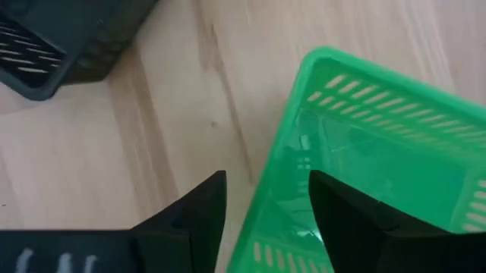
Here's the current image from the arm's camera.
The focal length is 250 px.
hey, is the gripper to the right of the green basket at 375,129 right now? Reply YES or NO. NO
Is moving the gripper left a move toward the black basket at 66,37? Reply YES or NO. YES
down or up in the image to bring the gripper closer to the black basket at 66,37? up
